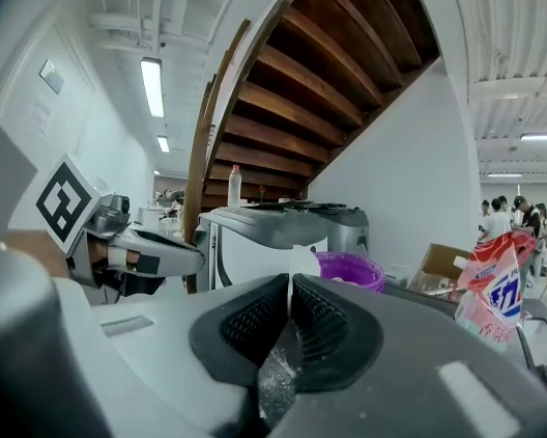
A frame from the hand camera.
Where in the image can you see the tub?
(350, 272)
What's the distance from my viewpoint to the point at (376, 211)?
The camera is separated from the point at (376, 211) by 125 cm.
